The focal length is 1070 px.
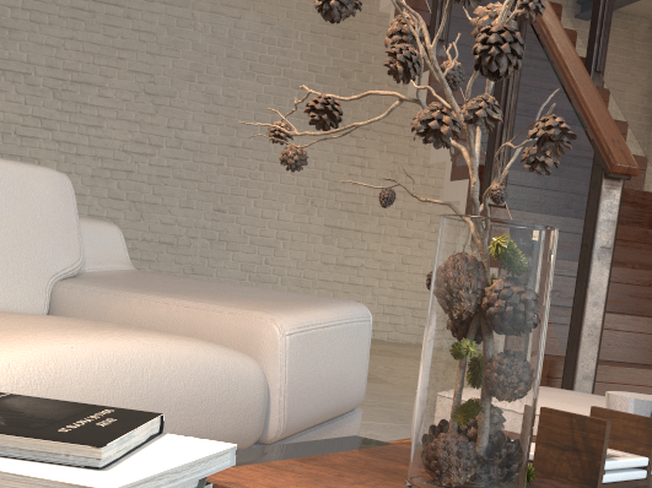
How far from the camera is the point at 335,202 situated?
9.08m

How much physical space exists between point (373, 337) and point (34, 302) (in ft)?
21.9

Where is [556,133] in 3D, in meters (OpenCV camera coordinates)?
(0.19, -0.09, 0.89)

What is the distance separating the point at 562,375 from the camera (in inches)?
148

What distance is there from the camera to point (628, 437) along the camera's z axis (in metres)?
1.26

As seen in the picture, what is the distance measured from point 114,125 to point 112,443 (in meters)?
8.08

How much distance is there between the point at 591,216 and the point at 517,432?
283 cm

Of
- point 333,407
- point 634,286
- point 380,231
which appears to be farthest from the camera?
point 380,231

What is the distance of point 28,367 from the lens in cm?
176

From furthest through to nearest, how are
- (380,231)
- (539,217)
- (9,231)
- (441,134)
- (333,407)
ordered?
1. (380,231)
2. (539,217)
3. (9,231)
4. (333,407)
5. (441,134)

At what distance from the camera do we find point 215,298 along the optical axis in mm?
2488

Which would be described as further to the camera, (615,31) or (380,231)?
(380,231)

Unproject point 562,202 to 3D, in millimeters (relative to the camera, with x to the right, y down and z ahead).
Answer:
(884, -155, 4034)

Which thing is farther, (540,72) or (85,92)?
(85,92)

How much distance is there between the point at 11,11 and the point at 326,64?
2351 millimetres

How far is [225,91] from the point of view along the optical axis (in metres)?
8.86

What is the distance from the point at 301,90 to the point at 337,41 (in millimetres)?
489

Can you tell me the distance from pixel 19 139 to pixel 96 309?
6.24 metres

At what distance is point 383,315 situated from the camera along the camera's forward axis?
9.19 metres

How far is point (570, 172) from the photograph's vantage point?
401 cm

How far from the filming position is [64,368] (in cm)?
181

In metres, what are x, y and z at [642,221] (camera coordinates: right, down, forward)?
(1.49, -0.11, 5.05)
